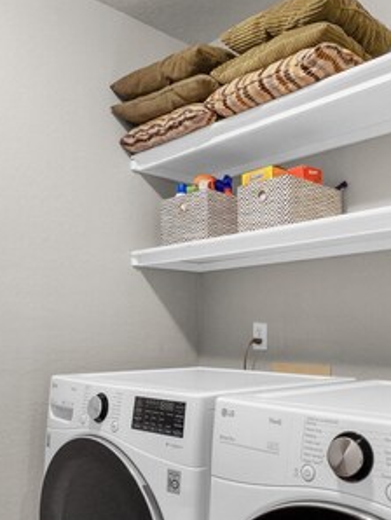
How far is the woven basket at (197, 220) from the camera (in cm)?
175.6
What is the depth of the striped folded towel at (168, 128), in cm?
173.5
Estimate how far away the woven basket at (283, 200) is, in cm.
152.6
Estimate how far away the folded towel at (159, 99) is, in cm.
172.7
